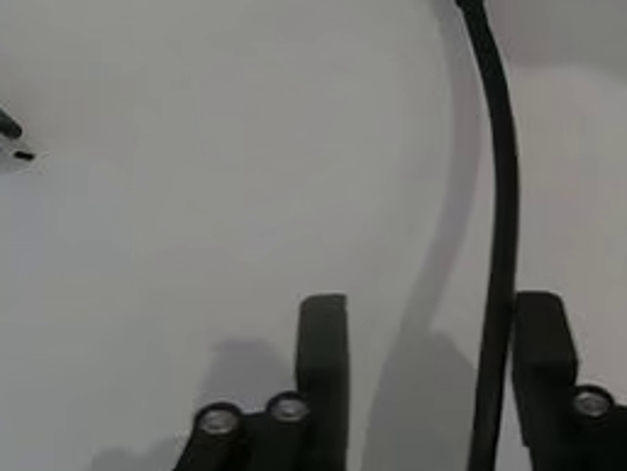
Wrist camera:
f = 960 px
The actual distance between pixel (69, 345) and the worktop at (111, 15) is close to 0.073 m.
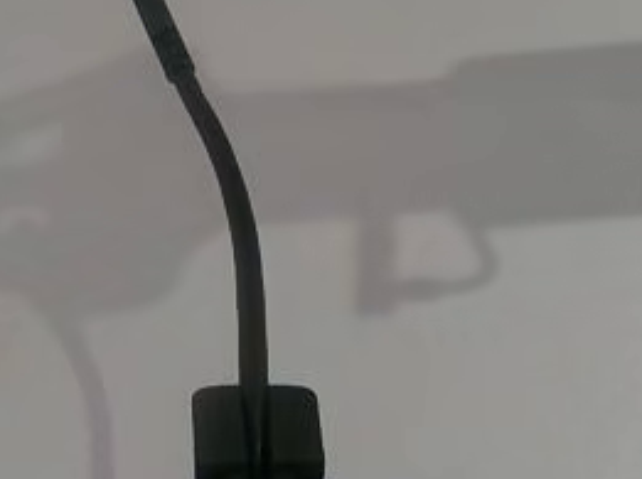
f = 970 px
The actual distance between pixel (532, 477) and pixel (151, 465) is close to 0.099 m.
